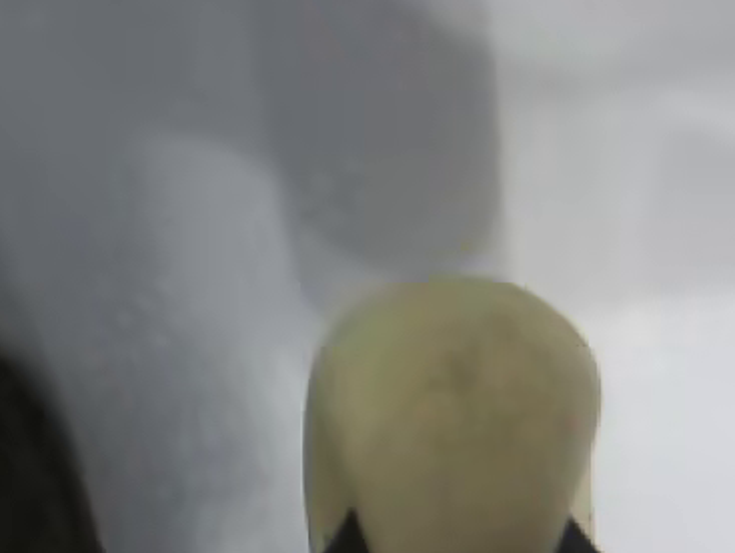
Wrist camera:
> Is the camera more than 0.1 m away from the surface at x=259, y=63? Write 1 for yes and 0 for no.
1
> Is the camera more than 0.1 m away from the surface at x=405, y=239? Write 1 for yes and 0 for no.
1
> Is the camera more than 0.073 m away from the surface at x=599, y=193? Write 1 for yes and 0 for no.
1
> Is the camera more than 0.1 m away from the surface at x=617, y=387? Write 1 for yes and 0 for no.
1
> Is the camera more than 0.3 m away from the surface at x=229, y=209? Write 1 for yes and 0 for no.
0
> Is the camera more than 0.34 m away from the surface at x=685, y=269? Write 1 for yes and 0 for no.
0
